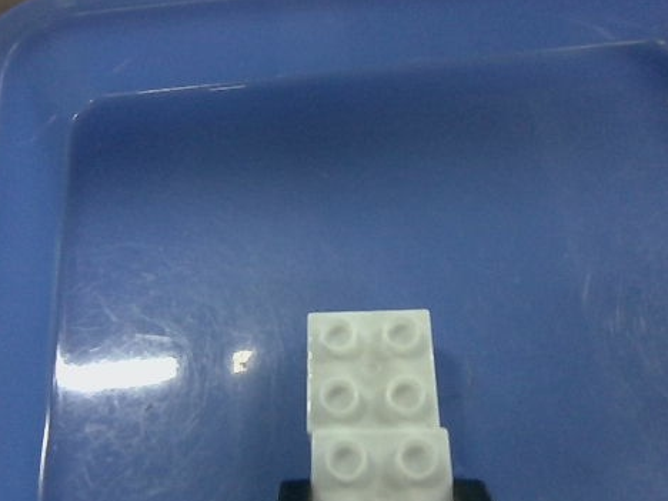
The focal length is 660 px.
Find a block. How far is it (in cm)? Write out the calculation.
Position in the image: (368, 357)
Edge pixels: (309, 372), (433, 367)
Span in pixels = sqrt((433 - 309)^2 + (372 - 367)^2) = 124 px
Actual span ≈ 3.1 cm
Distance from the camera = focal length * actual span / span in pixels = 660 * 3.1 / 124 = 16.5 cm
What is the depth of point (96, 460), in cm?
17.8
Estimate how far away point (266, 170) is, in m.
0.220
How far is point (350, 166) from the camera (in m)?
0.220
